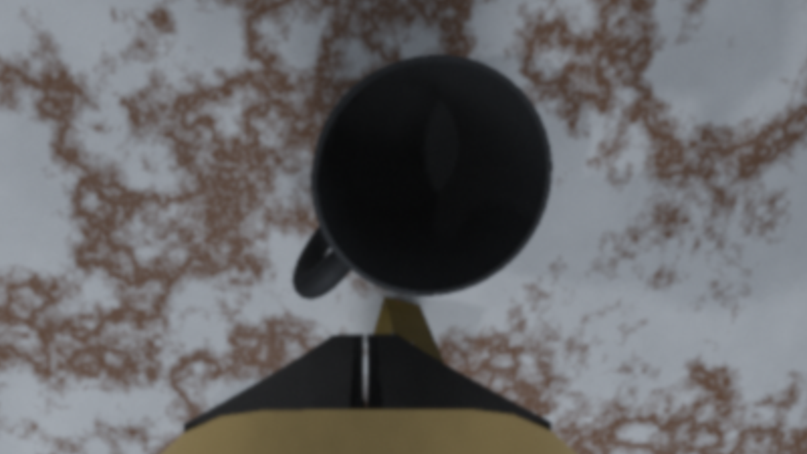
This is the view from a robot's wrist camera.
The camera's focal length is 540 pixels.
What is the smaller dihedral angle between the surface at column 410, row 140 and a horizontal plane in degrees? 0°
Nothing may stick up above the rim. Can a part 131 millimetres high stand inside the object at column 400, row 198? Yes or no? no
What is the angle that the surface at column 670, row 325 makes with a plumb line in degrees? 90°
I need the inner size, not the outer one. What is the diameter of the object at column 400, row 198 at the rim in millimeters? 70 millimetres
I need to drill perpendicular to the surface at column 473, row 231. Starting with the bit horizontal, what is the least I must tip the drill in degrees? 3°
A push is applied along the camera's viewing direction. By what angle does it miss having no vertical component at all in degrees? 73°
